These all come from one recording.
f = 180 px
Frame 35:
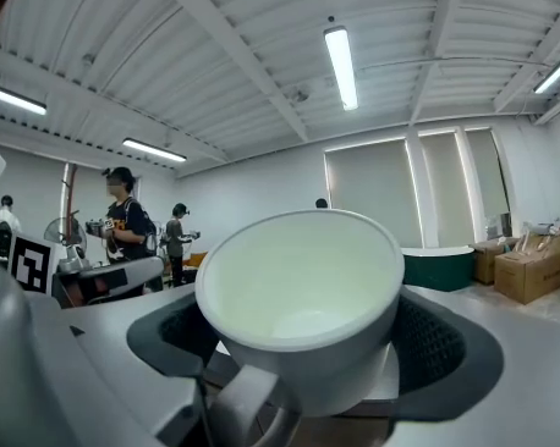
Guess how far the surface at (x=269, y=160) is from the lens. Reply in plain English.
Depth: 409 centimeters.
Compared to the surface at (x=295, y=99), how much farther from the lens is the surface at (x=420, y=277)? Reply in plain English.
Looks like 47 centimeters.
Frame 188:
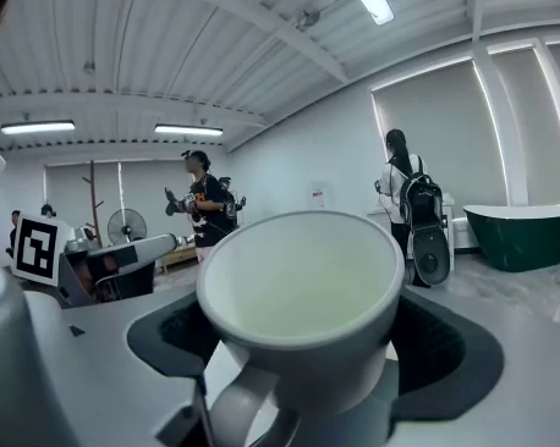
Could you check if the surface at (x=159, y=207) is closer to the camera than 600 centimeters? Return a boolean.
true
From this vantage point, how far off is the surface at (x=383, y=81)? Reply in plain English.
That's 214 centimeters.
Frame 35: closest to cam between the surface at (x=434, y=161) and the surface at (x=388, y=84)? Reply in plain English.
The surface at (x=388, y=84) is nearer the lens.
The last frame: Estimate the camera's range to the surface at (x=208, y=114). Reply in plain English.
Looks like 300 centimeters.
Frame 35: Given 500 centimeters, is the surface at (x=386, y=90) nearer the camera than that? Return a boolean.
true
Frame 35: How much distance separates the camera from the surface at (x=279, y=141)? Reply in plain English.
It's about 370 centimeters away.
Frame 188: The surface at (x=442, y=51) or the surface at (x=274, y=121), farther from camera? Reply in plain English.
The surface at (x=274, y=121) is deeper.
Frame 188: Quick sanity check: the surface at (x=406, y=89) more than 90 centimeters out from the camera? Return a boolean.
true
